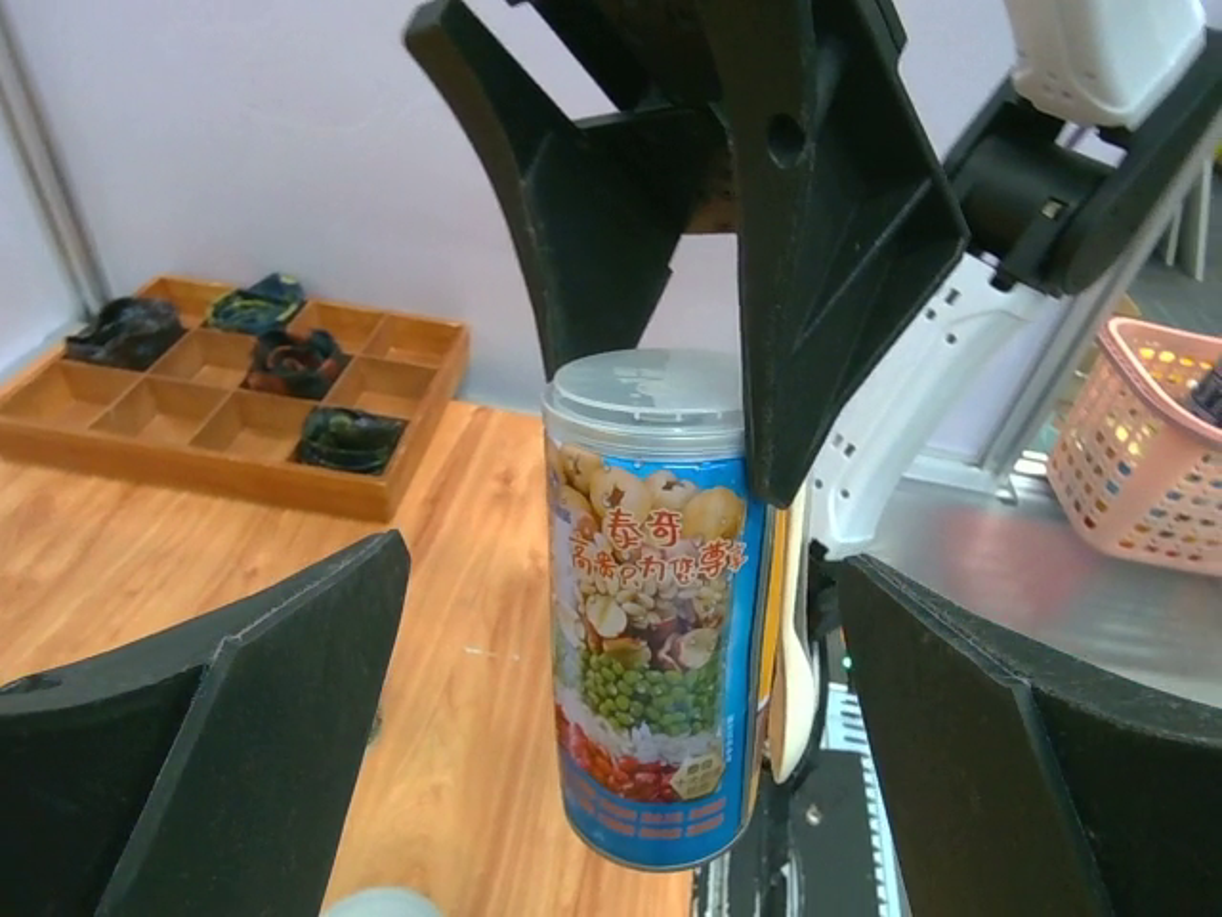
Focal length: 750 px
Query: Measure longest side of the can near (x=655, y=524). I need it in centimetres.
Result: About 15.3cm.
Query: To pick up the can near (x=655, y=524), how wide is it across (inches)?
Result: About 2.2in.
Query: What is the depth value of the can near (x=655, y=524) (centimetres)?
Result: About 17.7cm.
